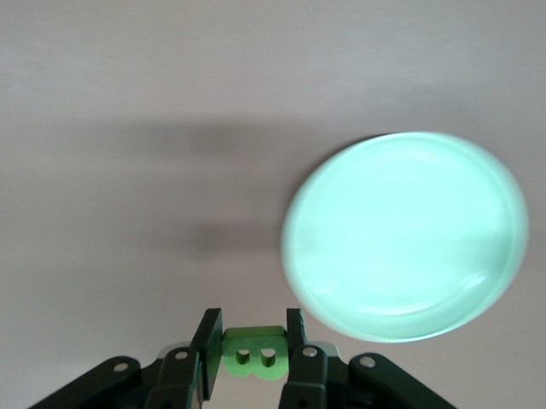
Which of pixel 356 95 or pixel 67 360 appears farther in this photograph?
pixel 67 360

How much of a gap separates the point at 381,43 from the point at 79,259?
13.86 inches

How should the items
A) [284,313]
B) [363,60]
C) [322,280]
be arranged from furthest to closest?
[284,313] > [322,280] > [363,60]

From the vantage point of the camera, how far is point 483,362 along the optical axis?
1.122 feet

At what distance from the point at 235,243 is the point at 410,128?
190mm

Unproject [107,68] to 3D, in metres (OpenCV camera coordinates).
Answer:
(-0.145, -0.119, 0.282)

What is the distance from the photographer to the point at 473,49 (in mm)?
257

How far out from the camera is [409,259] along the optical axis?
308 millimetres

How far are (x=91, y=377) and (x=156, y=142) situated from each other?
0.755 feet

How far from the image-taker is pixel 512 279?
0.985 ft

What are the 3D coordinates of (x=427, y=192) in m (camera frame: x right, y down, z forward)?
(0.135, -0.012, 0.290)

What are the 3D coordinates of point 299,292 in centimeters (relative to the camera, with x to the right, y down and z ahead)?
(2.3, 8.1, 30.9)

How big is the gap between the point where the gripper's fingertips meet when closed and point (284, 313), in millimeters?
187

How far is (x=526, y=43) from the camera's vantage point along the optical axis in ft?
0.830

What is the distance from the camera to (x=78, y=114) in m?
0.296

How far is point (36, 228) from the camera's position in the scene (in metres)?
0.334

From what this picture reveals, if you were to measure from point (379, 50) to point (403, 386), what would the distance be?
248mm

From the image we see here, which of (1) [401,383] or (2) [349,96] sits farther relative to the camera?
(2) [349,96]

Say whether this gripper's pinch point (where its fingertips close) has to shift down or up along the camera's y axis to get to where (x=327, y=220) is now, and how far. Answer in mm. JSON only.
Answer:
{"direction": "up", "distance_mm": 46}

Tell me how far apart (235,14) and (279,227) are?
0.184 m

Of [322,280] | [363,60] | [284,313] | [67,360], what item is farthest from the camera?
[67,360]

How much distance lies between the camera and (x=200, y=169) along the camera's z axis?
30.3cm

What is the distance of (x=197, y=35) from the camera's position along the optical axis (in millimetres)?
269

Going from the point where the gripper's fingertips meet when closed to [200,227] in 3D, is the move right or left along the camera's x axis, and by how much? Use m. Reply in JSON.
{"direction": "left", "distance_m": 0.062}

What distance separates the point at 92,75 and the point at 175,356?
26.8cm

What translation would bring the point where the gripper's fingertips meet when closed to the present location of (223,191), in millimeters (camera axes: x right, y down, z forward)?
(-37, -73, 144)

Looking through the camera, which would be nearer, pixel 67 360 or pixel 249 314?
pixel 249 314
